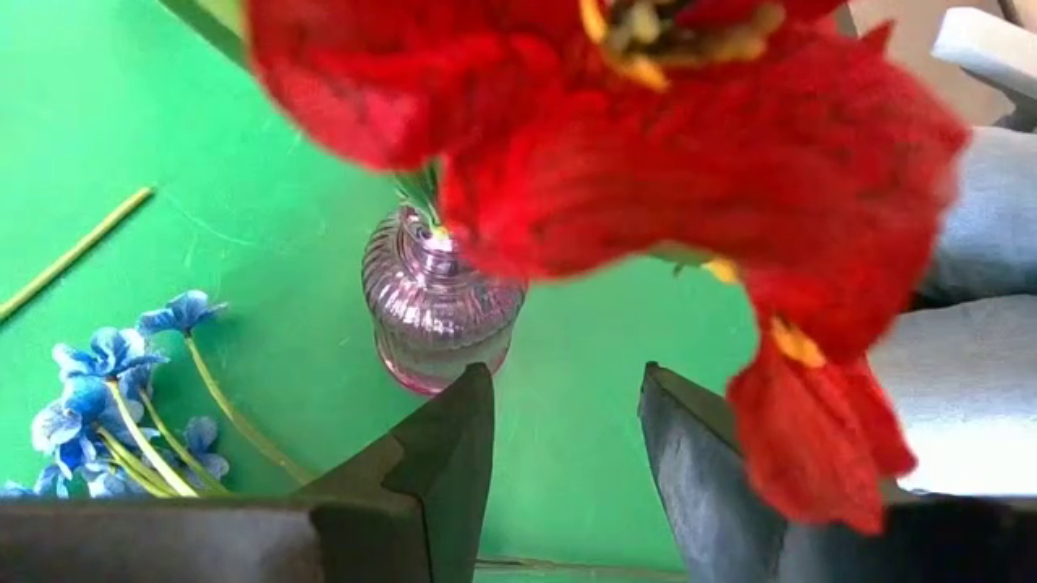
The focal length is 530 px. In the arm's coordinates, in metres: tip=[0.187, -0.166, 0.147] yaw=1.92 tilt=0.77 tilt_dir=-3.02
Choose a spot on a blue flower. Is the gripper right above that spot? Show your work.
Blue flower: at (117, 353)
Going straight down, the gripper lands at: (478, 458)
Offset right in the picture ~ -0.139 m
Offset up in the picture ~ 0.029 m
Picture right, in the arm's axes = (cos(yaw), sin(yaw)) = (cos(1.92), sin(1.92)) = (-0.342, 0.940)
Picture up, in the arm's axes = (-sin(yaw), cos(yaw)) = (-0.940, -0.342)
Move = offset right * picture right + offset up * picture up = -0.139 * (-0.342, 0.940) + 0.029 * (-0.940, -0.342) = (0.020, -0.141) m
New position = tip + move = (0.187, -0.166) + (0.020, -0.141) = (0.207, -0.307) m
Length of the move = sqrt(0.020**2 + (-0.141)**2) = 0.142 m
Lined up (within 0.02 m)? 0.142 >= 0.02, so no
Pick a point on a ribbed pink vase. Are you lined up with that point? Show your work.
Ribbed pink vase: at (444, 308)
Going straight down, the gripper lands at: (478, 458)
Offset right in the picture ~ -0.024 m
Offset up in the picture ~ 0.039 m
Picture right, in the arm's axes = (cos(yaw), sin(yaw)) = (cos(1.92), sin(1.92)) = (-0.342, 0.940)
Picture up, in the arm's axes = (-sin(yaw), cos(yaw)) = (-0.940, -0.342)
Move = offset right * picture right + offset up * picture up = -0.024 * (-0.342, 0.940) + 0.039 * (-0.940, -0.342) = (-0.028, -0.036) m
New position = tip + move = (0.187, -0.166) + (-0.028, -0.036) = (0.159, -0.202) m
Length of the move = sqrt((-0.028)**2 + (-0.036)**2) = 0.046 m
Lined up (within 0.02 m)? 0.046 >= 0.02, so no
